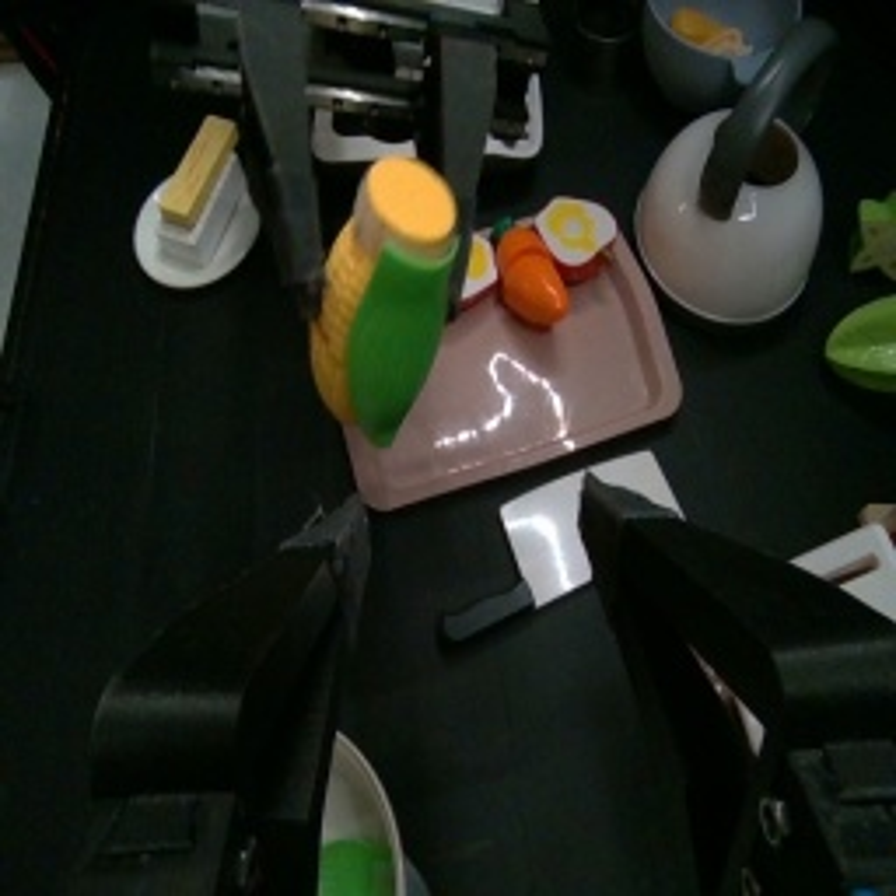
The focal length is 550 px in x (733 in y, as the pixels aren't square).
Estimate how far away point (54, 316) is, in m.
0.391
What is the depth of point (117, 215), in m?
0.430
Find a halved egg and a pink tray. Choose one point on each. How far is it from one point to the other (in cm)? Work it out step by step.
Halved egg: at (572, 236), depth: about 36.5 cm
Pink tray: at (579, 425), depth: about 33.9 cm
Difference across the image: about 9.5 cm
Depth difference = 36.5 - 33.9 = 2.6 cm
Total distance = sqrt(difference across the image^2 + depth difference^2) = sqrt(9.5^2 + 2.6^2) = 9.8 cm
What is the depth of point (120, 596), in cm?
31.1
